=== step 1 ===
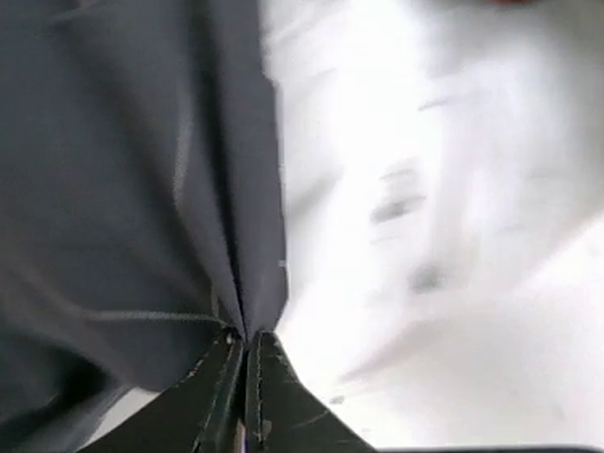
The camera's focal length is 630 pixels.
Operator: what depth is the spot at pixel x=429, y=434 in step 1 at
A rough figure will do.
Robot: Roughly 41 cm from the viewpoint.
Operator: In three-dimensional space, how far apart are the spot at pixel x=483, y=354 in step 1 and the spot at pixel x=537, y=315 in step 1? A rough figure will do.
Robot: Straight line: 5 cm.
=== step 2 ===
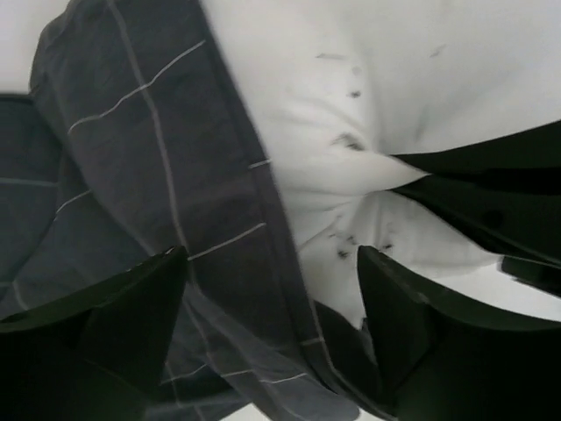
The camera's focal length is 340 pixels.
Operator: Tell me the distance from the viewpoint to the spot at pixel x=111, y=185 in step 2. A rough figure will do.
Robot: The depth is 19 cm.
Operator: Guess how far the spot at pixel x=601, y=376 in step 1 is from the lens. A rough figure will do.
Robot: 44 cm from the camera.
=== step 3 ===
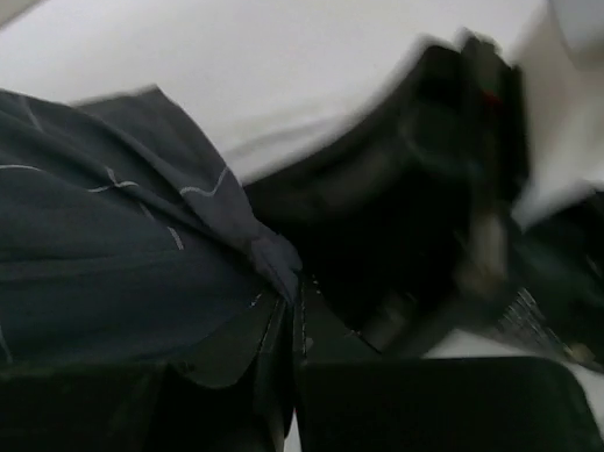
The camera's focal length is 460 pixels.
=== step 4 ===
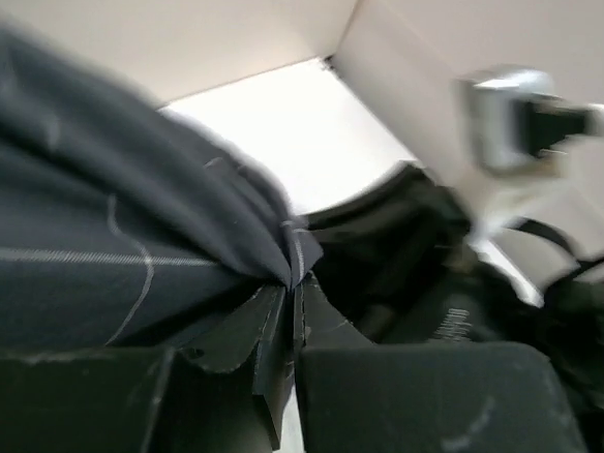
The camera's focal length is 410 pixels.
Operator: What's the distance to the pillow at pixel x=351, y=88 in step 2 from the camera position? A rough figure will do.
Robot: Close to 17 cm.
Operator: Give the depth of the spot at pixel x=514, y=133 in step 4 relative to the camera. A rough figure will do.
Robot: 16 cm from the camera.
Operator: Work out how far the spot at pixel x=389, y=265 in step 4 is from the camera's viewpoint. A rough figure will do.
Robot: The depth is 17 cm.
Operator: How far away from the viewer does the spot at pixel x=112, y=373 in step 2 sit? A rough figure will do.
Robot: Its depth is about 9 cm.
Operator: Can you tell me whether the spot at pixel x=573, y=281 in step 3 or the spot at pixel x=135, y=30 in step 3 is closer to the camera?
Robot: Going with the spot at pixel x=573, y=281 in step 3.
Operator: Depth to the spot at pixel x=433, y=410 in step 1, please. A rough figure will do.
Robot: The camera is 41 cm from the spot at pixel x=433, y=410 in step 1.
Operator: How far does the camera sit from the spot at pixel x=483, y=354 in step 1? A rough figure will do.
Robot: Somewhere near 43 cm.
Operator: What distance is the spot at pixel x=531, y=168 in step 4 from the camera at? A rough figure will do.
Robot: Estimated at 16 cm.
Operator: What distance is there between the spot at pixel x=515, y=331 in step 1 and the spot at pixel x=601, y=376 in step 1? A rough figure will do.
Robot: Estimated: 7 cm.
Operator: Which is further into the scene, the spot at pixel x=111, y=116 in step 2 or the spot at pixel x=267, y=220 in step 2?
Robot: The spot at pixel x=111, y=116 in step 2 is further.
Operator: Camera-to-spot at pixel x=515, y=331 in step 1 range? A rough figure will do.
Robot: Approximately 44 cm.
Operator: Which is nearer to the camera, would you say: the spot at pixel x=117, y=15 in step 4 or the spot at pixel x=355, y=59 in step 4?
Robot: The spot at pixel x=117, y=15 in step 4 is closest.
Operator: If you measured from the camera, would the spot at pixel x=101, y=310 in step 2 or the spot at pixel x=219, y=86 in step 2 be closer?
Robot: The closer one is the spot at pixel x=101, y=310 in step 2.
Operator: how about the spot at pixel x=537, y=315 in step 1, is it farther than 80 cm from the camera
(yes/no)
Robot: No
